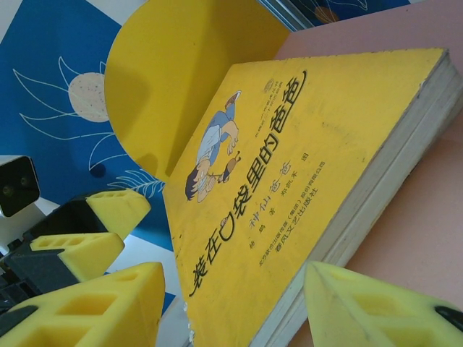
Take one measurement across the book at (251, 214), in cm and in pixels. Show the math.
True size ≈ 13.8 cm
Opposite edges: (186, 303), (371, 52)
Size in pixels = √((371 − 186)² + (303 − 52)²) = 312 px
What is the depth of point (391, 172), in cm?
8.8
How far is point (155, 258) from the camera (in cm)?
76.6
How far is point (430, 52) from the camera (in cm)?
8.4
